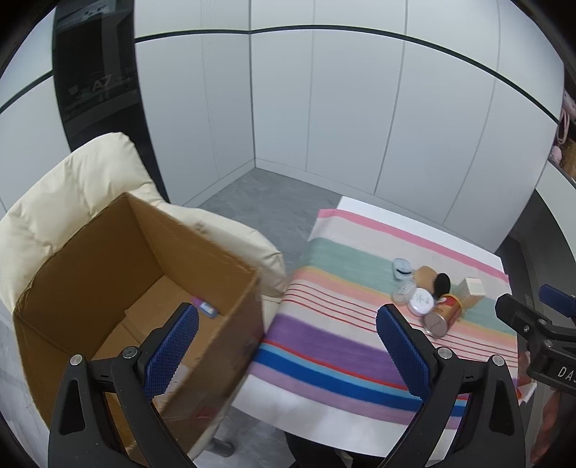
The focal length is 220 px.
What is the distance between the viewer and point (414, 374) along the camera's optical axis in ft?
0.207

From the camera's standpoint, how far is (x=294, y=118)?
1.192 meters

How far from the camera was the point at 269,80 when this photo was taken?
108.5 cm

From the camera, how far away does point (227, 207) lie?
50.63 inches

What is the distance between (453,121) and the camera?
70.4 cm

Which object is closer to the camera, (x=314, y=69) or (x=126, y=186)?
(x=126, y=186)

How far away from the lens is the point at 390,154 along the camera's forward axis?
102.4cm

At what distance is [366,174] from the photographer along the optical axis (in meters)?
1.191

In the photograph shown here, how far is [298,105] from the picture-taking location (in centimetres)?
111.8

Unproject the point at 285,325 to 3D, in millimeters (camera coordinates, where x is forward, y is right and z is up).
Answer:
(334, -1, -130)

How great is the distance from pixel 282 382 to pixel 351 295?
0.191 metres

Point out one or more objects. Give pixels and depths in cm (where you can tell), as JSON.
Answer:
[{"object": "cardboard box", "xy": [144, 288], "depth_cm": 38.7}, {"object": "cream padded chair", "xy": [72, 194]}, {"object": "striped cloth", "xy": [323, 342], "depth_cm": 31.4}]

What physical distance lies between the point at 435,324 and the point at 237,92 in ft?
4.751

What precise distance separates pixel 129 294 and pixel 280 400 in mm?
340

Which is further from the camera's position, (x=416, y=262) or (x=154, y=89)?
(x=154, y=89)

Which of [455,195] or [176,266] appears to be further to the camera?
[455,195]

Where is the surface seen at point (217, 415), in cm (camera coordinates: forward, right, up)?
(26.7, -11.3, -28.2)

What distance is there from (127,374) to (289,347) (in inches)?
11.34
